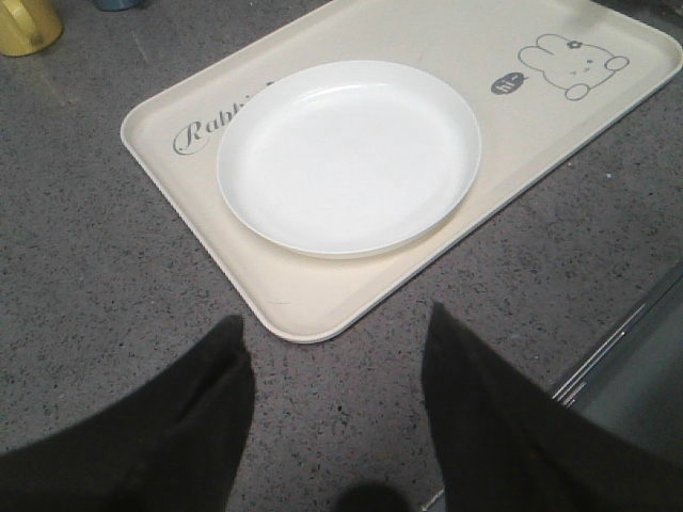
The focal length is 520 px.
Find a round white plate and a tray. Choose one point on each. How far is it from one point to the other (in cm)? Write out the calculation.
Round white plate: at (347, 159), depth: about 37.7 cm
Tray: at (546, 72), depth: about 40.8 cm
Difference across the image: about 17.1 cm
Depth difference = 40.8 - 37.7 = 3.1 cm
Distance = sqrt(difference across the image^2 + depth difference^2) = sqrt(17.1^2 + 3.1^2) = 17.4 cm
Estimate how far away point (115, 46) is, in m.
0.507
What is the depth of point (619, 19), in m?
0.431
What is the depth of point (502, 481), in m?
0.079
